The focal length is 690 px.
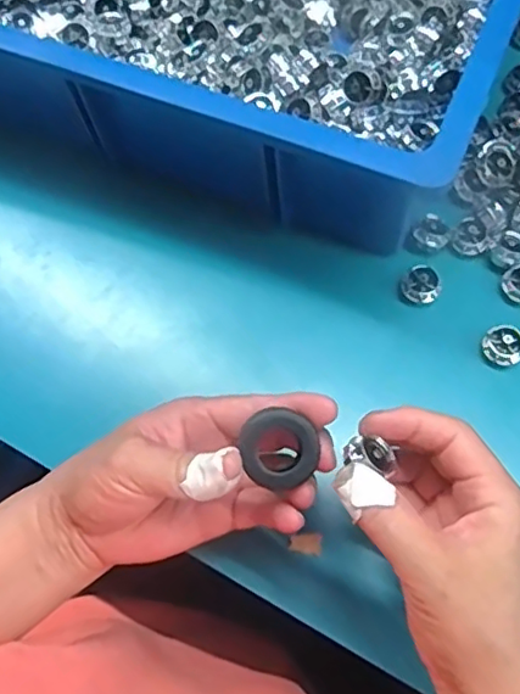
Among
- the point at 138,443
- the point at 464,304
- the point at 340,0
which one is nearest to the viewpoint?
the point at 138,443

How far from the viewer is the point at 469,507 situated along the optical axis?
0.304m

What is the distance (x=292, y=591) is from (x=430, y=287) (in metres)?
0.205

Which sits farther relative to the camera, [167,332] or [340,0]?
[340,0]

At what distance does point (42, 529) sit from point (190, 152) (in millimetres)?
237

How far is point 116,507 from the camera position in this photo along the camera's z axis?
0.331 meters

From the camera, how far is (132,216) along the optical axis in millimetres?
477

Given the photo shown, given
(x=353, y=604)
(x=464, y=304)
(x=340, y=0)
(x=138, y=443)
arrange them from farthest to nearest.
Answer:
1. (x=340, y=0)
2. (x=464, y=304)
3. (x=353, y=604)
4. (x=138, y=443)

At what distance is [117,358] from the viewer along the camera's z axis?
1.460 feet

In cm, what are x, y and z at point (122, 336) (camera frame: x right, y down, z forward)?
(-8.8, -0.6, 44.9)

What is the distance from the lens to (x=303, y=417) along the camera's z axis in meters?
0.324

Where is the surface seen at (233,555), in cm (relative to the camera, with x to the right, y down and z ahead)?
(-1.5, 12.0, 39.6)

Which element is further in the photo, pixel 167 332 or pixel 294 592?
pixel 167 332

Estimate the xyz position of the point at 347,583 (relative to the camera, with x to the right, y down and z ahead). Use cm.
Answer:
(5.0, 13.5, 38.7)

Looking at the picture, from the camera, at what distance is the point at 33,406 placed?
1.447 ft

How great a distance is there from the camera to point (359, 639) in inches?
14.62

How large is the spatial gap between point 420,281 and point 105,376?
210 mm

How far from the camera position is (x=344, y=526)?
0.402 meters

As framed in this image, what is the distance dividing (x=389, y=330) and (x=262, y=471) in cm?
16.6

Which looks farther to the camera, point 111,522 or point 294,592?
point 294,592

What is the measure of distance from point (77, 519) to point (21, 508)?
0.129ft

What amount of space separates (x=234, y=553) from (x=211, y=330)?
0.462 feet

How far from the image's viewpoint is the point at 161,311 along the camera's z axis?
45.3cm
